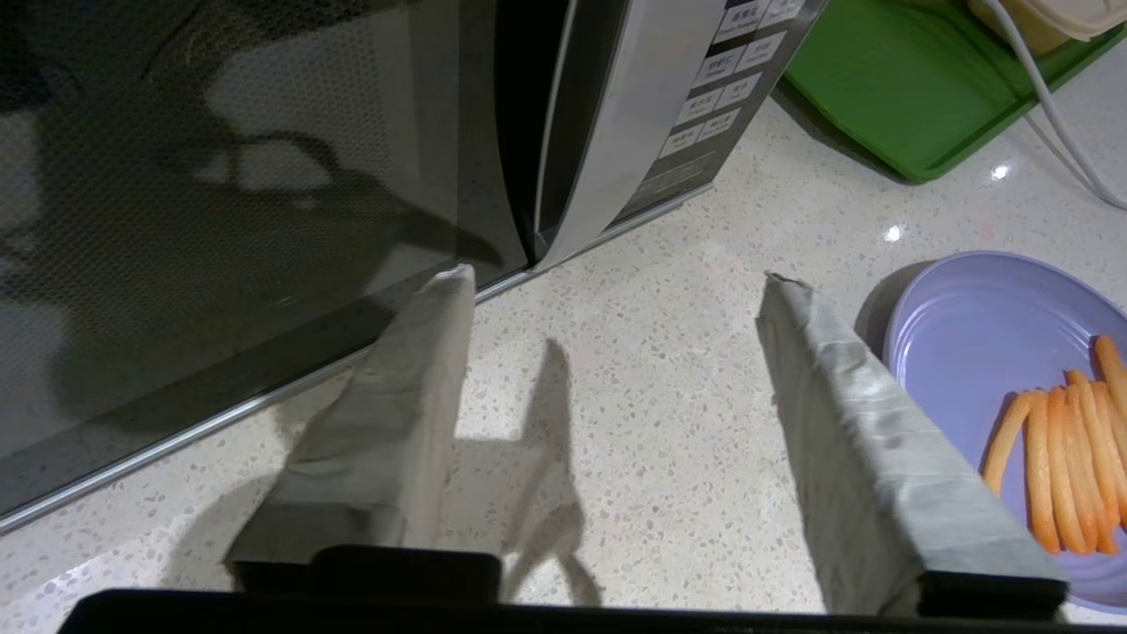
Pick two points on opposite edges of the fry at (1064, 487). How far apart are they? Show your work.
True span ≈ 9.2 cm
Opposite edges: (1053, 389), (1072, 551)
Apparent span = √((1072 - 1053)² + (551 - 389)²) = 163 px
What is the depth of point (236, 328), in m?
0.199
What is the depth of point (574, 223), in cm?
20.7
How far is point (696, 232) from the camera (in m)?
0.354
